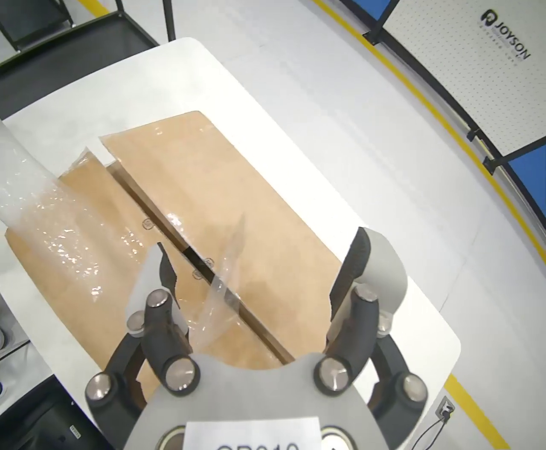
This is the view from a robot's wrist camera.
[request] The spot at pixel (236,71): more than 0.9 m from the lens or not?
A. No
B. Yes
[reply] B.
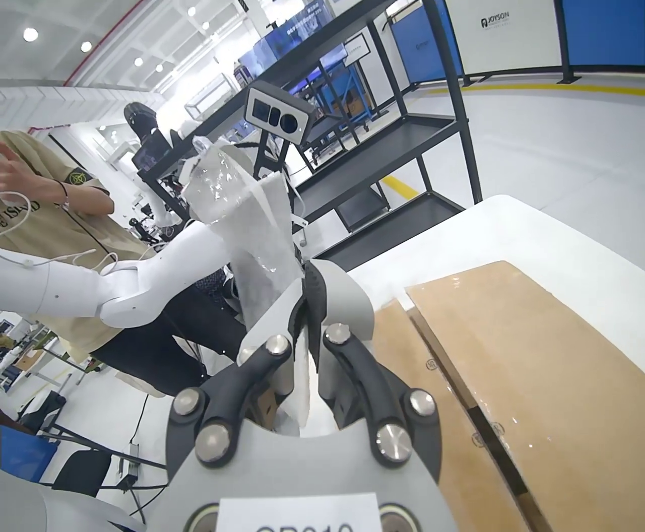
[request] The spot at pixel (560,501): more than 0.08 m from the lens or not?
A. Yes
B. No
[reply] A.
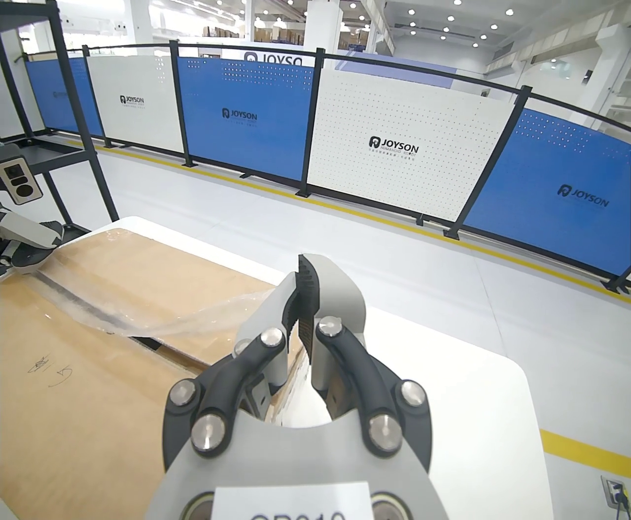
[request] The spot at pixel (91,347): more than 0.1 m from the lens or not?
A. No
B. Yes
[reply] B.
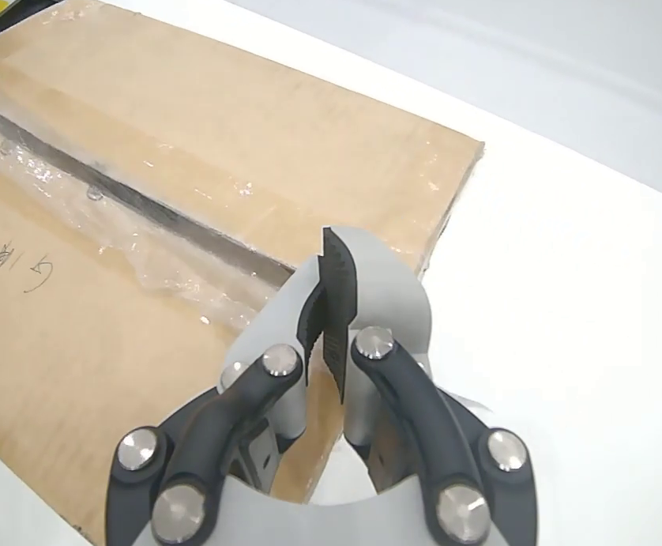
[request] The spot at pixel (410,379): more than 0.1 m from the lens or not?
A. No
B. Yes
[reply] A.
